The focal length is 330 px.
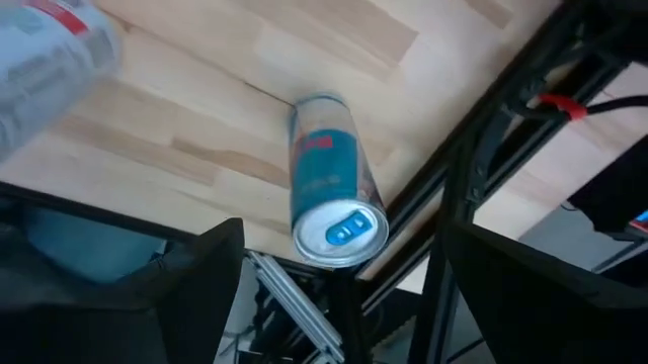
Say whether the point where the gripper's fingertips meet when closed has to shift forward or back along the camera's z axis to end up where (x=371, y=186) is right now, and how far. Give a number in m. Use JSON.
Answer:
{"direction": "forward", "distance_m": 0.075}

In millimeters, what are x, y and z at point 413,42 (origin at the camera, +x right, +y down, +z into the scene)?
(69, -102, 245)

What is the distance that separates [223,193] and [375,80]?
178 millimetres

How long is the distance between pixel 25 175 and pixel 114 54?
165 mm

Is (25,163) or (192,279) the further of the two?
(25,163)

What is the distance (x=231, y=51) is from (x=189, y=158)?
0.350ft

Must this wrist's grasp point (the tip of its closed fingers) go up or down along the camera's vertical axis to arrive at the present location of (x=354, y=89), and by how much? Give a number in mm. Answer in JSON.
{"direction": "up", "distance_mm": 90}

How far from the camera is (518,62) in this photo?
0.832ft

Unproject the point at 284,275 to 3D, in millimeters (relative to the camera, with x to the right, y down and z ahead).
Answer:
(-42, 110, 372)

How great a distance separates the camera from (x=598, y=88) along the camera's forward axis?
24.7 cm

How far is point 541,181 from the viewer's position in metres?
0.327

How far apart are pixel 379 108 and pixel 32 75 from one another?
0.223 metres

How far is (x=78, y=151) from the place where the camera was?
0.284 m

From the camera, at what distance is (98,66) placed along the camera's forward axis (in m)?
0.204

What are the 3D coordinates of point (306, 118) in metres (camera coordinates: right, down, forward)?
(-0.011, -0.043, 0.235)

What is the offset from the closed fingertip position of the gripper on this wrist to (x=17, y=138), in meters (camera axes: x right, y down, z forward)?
(-0.150, -0.037, 0.041)

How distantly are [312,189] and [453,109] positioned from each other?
0.562ft

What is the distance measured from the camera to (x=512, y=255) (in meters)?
0.078

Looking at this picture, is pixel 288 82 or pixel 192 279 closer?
pixel 192 279

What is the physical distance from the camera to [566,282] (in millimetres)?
64

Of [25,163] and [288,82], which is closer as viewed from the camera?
[288,82]

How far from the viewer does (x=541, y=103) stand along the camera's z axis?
0.850 feet

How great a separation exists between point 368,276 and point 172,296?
367mm

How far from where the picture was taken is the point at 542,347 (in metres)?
0.068

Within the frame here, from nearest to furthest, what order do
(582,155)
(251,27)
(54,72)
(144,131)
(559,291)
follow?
(559,291), (54,72), (251,27), (144,131), (582,155)

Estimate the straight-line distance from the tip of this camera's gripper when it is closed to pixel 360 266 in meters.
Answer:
0.295

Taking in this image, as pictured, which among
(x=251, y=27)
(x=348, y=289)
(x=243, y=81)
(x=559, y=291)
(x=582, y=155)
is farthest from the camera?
(x=348, y=289)
